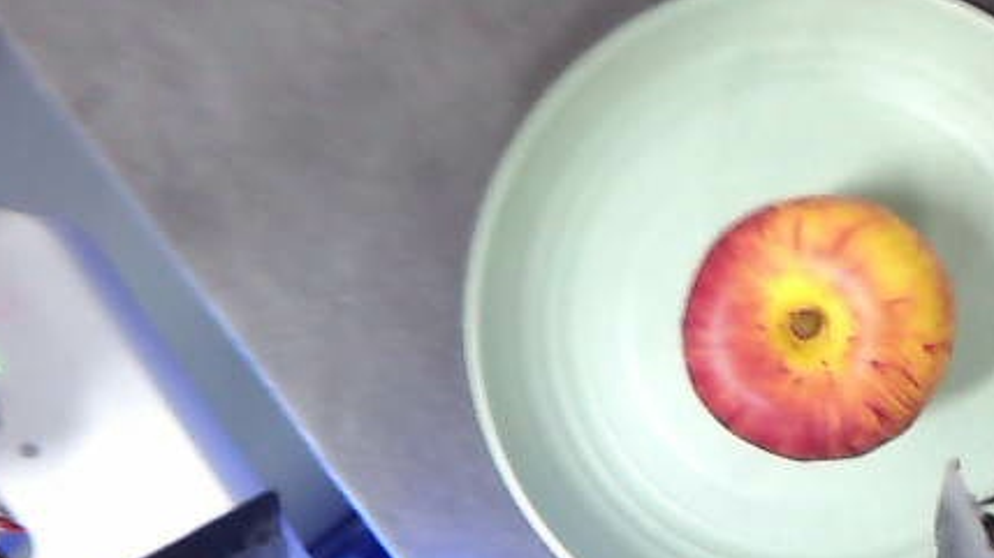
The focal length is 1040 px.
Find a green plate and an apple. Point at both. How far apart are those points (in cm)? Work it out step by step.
Green plate: pixel (770, 86), depth ≈ 32.5 cm
Apple: pixel (821, 318), depth ≈ 26.2 cm
Difference across the image ≈ 7.2 cm
Depth difference = 32.5 - 26.2 = 6.3 cm
Straight-line distance = √(difference across the image² + depth difference²) = √(7.2² + 6.3²) = 9.6 cm
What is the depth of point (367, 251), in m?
0.361
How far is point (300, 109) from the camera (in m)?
0.367
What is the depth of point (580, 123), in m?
0.323
